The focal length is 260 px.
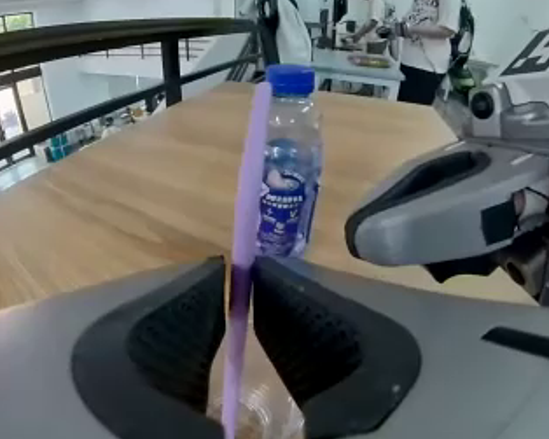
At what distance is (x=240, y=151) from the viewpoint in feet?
1.68

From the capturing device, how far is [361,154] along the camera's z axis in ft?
1.75

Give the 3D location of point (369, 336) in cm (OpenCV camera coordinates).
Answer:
(2.6, 3.3, 7.4)

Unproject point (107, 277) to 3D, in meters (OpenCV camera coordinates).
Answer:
(-0.180, 0.074, 0.269)

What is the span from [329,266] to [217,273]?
0.765 ft

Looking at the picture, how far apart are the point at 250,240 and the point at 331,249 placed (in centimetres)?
24.6

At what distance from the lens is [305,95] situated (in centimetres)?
19.3

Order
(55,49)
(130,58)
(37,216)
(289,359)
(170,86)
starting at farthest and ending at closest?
(130,58) → (170,86) → (55,49) → (37,216) → (289,359)

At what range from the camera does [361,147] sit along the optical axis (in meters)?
0.56

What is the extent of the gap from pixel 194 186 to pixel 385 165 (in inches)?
14.30

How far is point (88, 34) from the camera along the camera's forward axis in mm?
417

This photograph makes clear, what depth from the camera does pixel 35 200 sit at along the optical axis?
1.086 feet

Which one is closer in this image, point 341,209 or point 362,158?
point 341,209

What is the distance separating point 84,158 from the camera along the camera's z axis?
43.8cm

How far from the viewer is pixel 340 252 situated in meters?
0.34

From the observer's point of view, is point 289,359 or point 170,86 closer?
point 289,359

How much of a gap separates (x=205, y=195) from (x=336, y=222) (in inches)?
7.75

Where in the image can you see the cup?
(261, 417)
